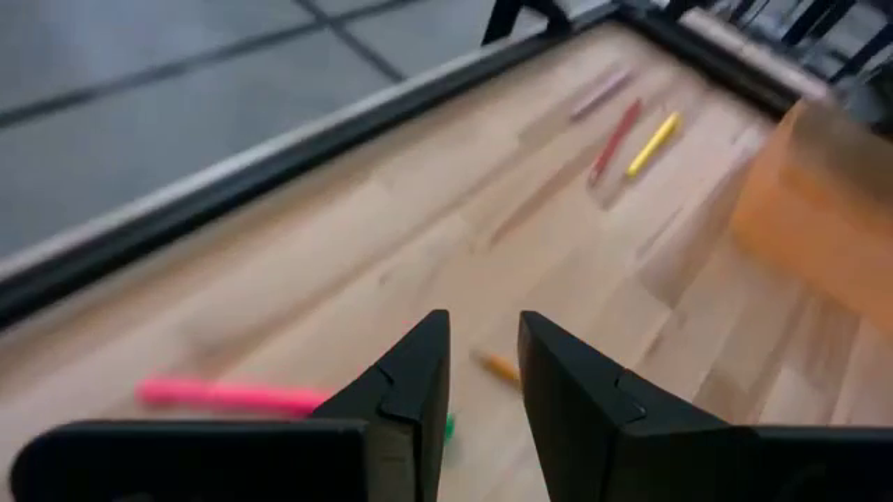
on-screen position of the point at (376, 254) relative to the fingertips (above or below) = above
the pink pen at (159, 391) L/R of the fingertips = left
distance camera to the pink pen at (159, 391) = 0.24 meters
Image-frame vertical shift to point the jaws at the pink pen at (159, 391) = down
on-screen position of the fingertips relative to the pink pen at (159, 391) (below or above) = above
